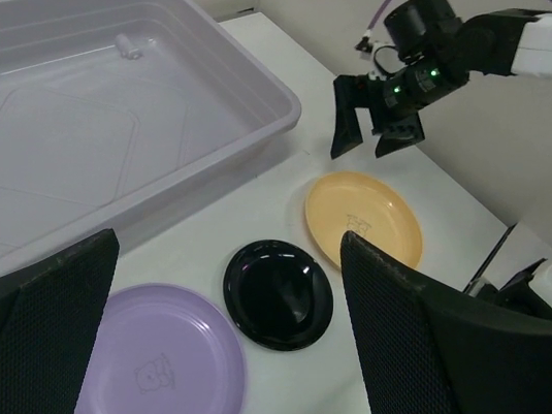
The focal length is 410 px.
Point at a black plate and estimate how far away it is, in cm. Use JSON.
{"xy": [278, 291], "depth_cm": 53.1}
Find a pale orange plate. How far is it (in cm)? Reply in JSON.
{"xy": [344, 200], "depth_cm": 66.3}
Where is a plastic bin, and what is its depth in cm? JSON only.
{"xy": [73, 109], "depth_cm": 62.0}
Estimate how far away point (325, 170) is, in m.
0.70
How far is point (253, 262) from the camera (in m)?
0.54
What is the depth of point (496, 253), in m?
0.69
